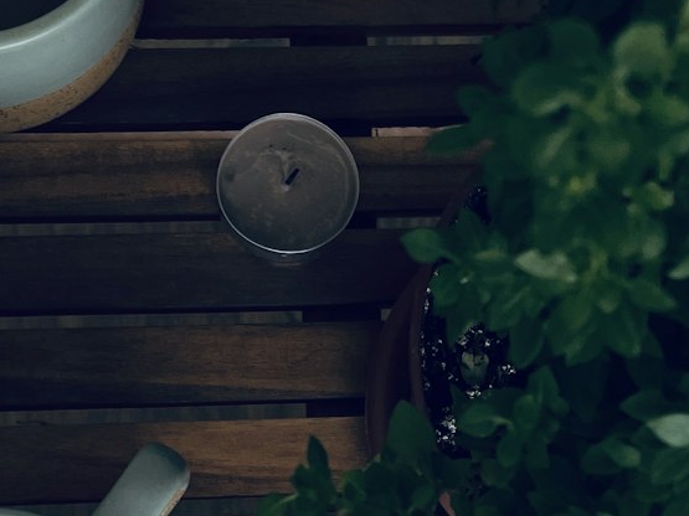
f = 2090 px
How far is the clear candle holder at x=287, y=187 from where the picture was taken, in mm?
Maybe 541 mm.
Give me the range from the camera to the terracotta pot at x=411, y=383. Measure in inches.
The camera is 19.8 in from the terracotta pot at x=411, y=383.
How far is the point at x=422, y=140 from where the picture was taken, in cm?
The camera is 55.2 cm from the point at x=422, y=140.
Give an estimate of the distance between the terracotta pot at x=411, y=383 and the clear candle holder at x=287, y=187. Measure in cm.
7.1 cm
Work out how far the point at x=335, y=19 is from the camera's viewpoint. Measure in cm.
Around 55.2 cm.
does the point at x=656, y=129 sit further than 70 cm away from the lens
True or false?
false
